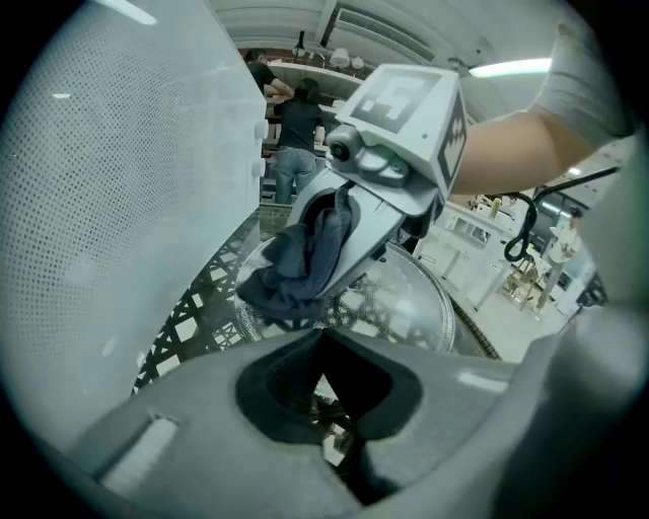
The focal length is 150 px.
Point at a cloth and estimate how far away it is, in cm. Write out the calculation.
Location: (302, 252)
Endpoints: (267, 316), (347, 203)
Size in pixels = √((347 − 267)² + (316 − 203)²) = 138 px
Actual size ≈ 12.3 cm
Depth = focal length × actual size / size in pixels = 150 × 12.3 / 138 = 13.4 cm
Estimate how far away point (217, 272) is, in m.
0.181
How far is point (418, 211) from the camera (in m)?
0.106
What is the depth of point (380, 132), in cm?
9.6
